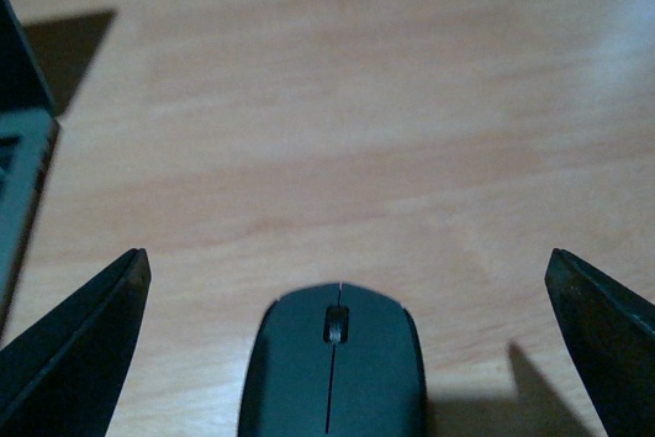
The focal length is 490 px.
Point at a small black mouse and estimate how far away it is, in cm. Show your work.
Location: (336, 373)
Endpoints: (249, 363), (422, 363)
Span in the image = 422 − 249 = 173 px
Physical span ≈ 5.8 cm
Depth = focal length × physical span ÷ span in the image = 490 × 5.8 ÷ 173 = 16.4 cm
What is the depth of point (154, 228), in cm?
23.4
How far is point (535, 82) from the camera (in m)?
0.27
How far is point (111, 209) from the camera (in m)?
0.24
